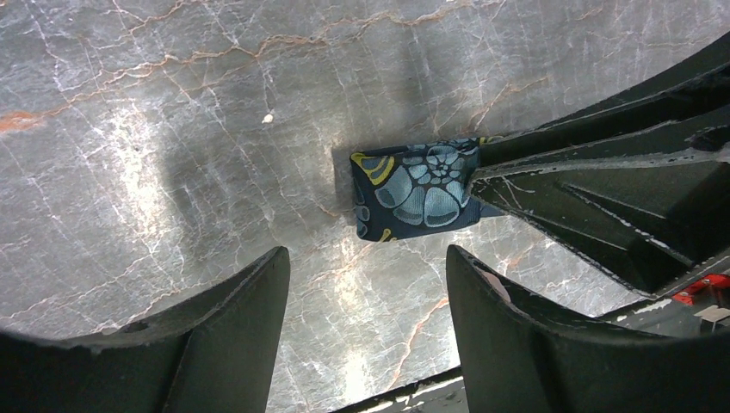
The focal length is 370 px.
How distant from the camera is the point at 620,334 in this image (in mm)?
66

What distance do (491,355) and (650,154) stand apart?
78mm

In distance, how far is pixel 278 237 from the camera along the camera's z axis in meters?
0.17

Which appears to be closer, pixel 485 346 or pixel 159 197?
pixel 485 346

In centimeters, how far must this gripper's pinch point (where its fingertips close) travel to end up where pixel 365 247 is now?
4.3

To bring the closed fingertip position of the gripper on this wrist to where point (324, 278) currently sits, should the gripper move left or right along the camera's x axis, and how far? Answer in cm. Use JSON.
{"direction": "left", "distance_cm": 2.1}

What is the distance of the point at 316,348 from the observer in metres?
0.19

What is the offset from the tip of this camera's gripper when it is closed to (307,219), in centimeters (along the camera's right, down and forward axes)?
(-2.8, -1.3, 2.8)

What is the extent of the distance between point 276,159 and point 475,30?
120 millimetres

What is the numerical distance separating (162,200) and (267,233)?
0.04m

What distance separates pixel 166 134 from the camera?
5.80 inches

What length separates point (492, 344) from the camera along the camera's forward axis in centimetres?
9.2

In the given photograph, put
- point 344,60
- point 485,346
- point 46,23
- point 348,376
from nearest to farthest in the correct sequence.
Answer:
point 485,346 < point 46,23 < point 344,60 < point 348,376

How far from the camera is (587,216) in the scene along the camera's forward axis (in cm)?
14.2

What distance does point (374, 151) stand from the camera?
17.0cm

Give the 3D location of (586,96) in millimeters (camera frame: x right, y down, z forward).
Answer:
(133, -69, 228)

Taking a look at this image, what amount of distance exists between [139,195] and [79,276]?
4.0cm

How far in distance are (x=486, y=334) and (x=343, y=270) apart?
0.342ft

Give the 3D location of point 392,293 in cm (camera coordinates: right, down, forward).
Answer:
(1.2, 4.7, 20.4)

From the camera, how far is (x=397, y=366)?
0.22 m

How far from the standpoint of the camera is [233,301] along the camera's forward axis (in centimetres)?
9.0

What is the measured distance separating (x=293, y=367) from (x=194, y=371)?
0.440ft

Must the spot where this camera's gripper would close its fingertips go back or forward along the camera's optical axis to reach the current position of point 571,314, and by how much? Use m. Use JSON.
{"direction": "back", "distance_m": 0.067}

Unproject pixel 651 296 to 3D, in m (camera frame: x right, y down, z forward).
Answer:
(0.105, 0.033, 0.138)

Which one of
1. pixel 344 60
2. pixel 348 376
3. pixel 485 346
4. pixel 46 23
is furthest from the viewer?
pixel 348 376

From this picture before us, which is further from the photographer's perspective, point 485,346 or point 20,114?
point 20,114

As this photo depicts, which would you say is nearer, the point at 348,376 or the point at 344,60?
the point at 344,60
